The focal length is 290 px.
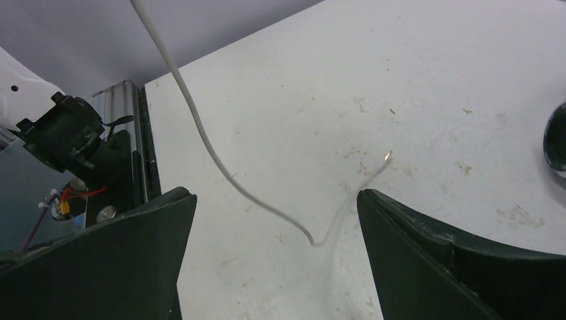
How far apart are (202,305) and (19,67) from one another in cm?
33.4

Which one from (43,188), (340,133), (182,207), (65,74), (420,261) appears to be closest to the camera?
(420,261)

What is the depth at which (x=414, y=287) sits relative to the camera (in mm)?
89

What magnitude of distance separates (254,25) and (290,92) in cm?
29.2

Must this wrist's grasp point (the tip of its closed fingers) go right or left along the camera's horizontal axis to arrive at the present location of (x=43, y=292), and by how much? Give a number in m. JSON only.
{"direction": "left", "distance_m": 0.044}

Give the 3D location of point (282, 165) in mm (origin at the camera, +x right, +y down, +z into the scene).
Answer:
(2, 8, 397)

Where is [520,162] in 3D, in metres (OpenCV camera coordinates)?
(0.264, 0.003, 0.315)

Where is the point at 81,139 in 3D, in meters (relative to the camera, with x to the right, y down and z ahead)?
(-0.262, -0.027, 0.378)

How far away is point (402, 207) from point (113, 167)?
44.3 cm

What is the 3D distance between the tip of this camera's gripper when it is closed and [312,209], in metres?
0.203

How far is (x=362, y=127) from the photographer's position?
0.404m

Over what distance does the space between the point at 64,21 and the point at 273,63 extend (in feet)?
1.334

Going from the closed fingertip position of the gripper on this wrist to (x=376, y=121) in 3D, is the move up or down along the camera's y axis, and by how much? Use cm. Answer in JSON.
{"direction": "up", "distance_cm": 7.2}

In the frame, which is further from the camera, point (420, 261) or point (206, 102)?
point (206, 102)

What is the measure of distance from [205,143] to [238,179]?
96mm

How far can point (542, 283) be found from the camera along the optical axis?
0.160 ft

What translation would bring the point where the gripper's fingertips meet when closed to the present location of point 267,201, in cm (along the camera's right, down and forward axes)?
(-1.3, 3.5, 21.8)

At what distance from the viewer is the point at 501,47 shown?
43.2cm

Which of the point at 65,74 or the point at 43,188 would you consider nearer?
the point at 43,188

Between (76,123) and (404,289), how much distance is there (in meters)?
0.419

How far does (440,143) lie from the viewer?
35.6 centimetres

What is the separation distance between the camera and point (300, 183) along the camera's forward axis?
0.371 metres

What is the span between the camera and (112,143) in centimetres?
50.9

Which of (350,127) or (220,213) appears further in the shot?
(350,127)

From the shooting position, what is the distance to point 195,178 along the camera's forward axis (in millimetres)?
423

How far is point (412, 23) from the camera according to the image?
52.9 centimetres

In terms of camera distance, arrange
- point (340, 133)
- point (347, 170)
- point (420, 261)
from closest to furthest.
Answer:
point (420, 261), point (347, 170), point (340, 133)
